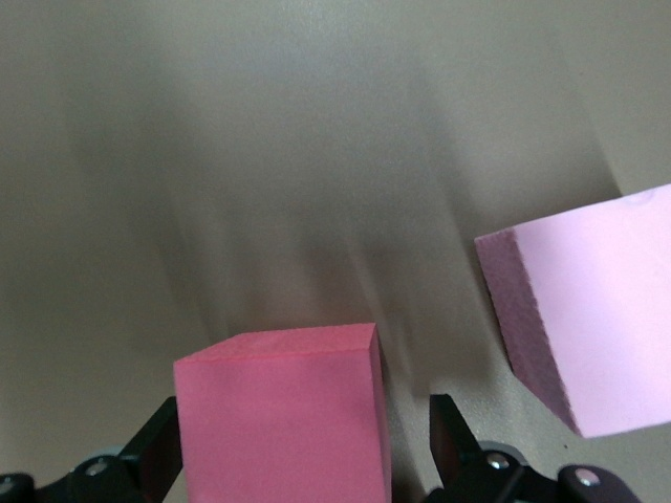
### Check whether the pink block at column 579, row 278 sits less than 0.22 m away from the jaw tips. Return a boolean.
True

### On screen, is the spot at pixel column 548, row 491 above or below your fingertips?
Below

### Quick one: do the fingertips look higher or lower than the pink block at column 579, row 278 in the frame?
Lower

